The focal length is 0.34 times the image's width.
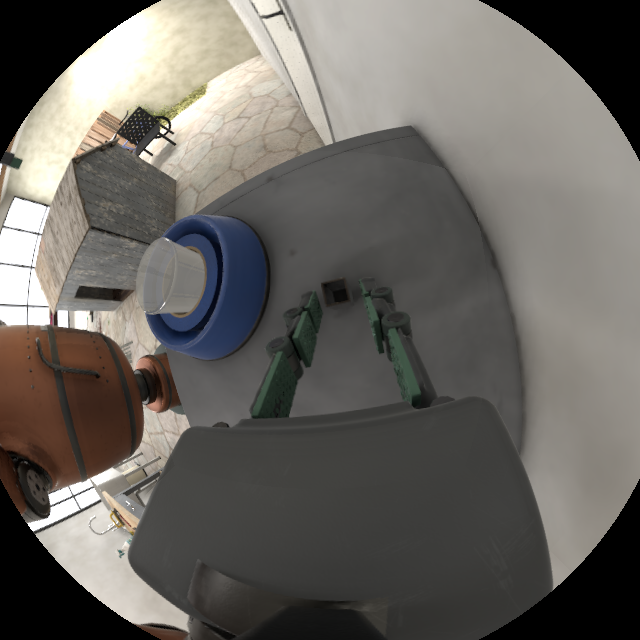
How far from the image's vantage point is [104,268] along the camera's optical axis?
1.002m

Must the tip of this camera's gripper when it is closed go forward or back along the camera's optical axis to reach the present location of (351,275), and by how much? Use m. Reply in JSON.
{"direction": "forward", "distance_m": 0.039}

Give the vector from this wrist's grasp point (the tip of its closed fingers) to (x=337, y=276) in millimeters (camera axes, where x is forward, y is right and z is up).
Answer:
(42, 1, 34)

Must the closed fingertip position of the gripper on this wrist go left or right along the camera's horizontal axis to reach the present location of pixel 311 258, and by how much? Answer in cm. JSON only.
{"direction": "left", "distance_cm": 2.5}

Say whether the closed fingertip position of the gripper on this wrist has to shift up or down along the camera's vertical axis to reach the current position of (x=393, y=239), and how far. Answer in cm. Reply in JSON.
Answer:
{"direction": "up", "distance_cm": 7.2}

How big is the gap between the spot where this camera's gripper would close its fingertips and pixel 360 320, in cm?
4.5

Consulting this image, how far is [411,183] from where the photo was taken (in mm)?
192

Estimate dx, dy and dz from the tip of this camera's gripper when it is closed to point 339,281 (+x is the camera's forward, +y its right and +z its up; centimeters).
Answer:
(0.2, 0.0, 2.1)

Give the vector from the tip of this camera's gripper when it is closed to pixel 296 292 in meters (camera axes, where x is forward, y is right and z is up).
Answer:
(0.052, -0.040, 0.019)

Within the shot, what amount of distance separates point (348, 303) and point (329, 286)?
0.075 ft

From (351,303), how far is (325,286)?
2.6 cm

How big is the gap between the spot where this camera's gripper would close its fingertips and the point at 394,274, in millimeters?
73

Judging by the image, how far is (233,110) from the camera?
135.8 cm

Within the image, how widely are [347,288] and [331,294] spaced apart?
3.9 cm

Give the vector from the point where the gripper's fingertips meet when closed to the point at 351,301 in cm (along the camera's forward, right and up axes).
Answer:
(0.2, 0.9, 0.5)

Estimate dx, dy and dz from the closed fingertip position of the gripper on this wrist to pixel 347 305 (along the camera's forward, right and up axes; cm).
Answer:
(2.2, 0.9, 0.3)

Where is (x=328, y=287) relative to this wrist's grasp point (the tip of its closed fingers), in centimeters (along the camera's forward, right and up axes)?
(1.8, -0.9, 1.9)

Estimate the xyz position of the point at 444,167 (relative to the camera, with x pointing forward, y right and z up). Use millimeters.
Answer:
(182, 150, 183)

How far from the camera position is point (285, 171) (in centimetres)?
22.6

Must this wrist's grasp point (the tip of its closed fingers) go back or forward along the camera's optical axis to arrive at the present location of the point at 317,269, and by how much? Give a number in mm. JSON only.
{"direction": "forward", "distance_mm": 47}
